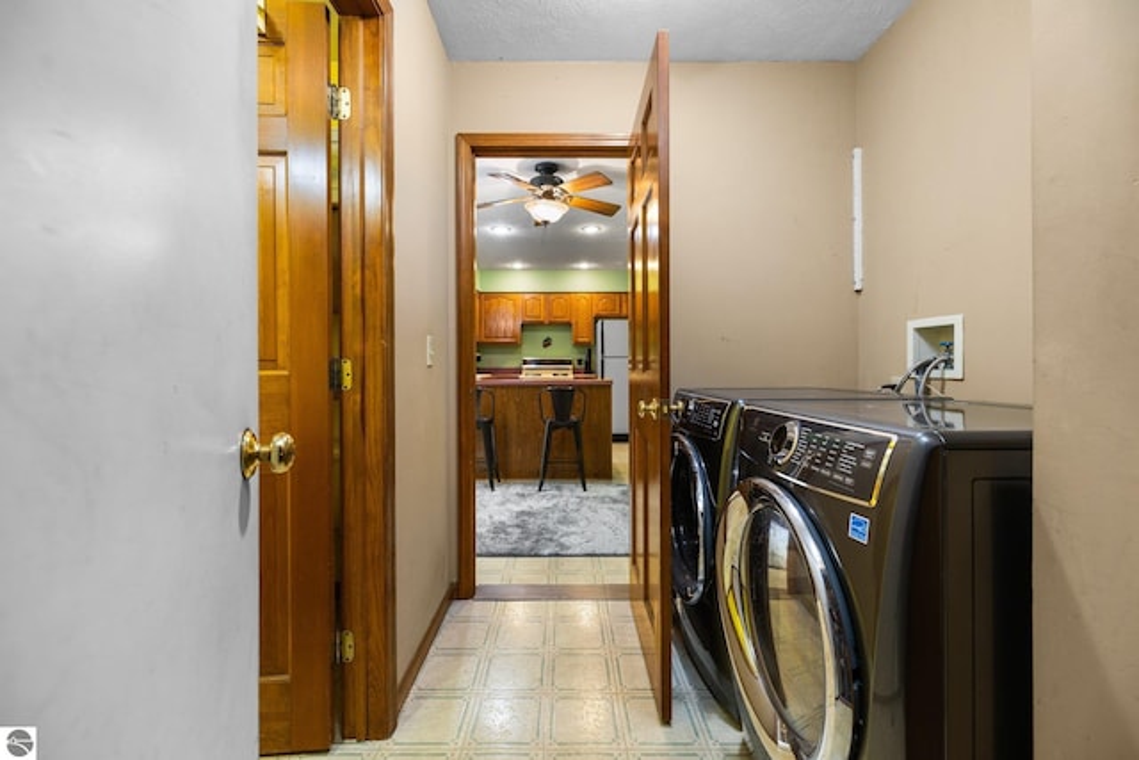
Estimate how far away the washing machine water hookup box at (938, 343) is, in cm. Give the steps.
Edges: (935, 316), (935, 378)
True size ≈ 22.4 cm
Apparent size = 378 − 316 = 62 px
Focal length ≈ 480 px
Distance = focal length × true size ÷ apparent size = 480 × 22.4 ÷ 62 = 173.4 cm
